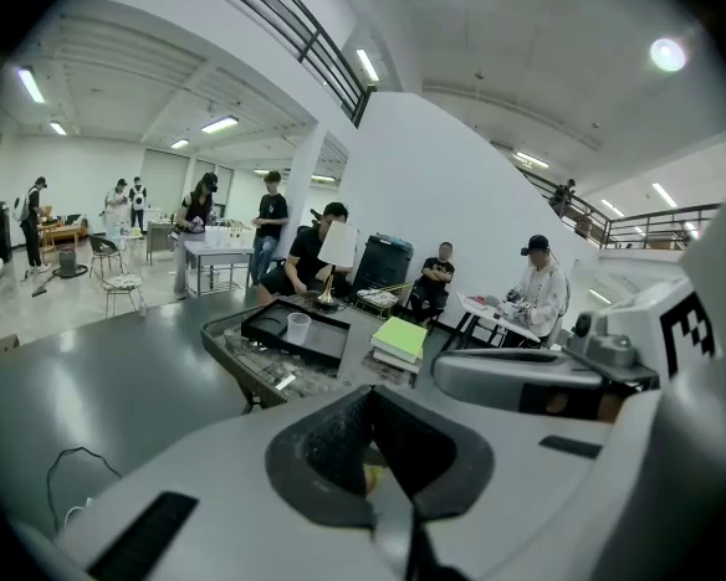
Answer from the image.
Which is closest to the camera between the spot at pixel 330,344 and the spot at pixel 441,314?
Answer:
spot at pixel 330,344
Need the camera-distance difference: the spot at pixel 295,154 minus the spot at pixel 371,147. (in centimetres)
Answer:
-46
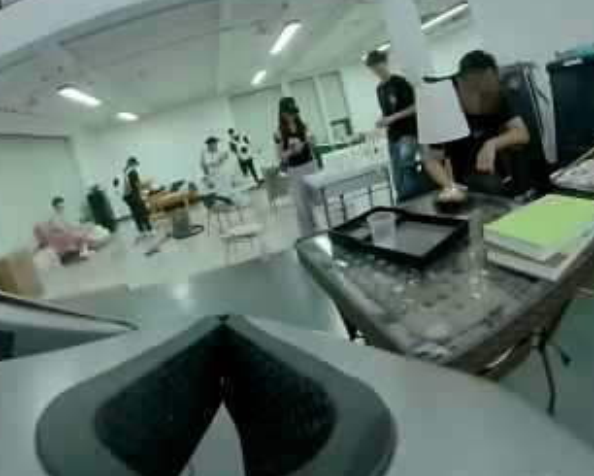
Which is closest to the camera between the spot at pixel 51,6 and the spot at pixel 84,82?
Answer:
spot at pixel 51,6
